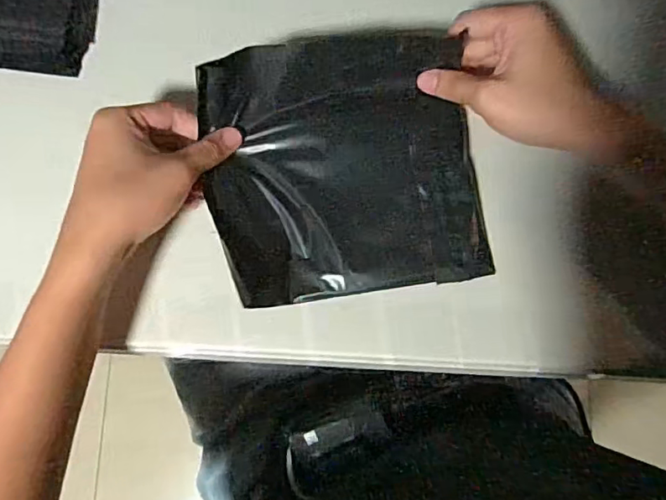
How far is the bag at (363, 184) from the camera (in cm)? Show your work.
Endpoints: (202, 184), (468, 147)
Physical size ≈ 19.3 cm
Size in pixels = √((468 − 202)² + (184 − 147)²) = 269 px
Focal length ≈ 520 px
Distance = focal length × physical size / size in pixels = 520 × 19.3 / 269 = 37.3 cm
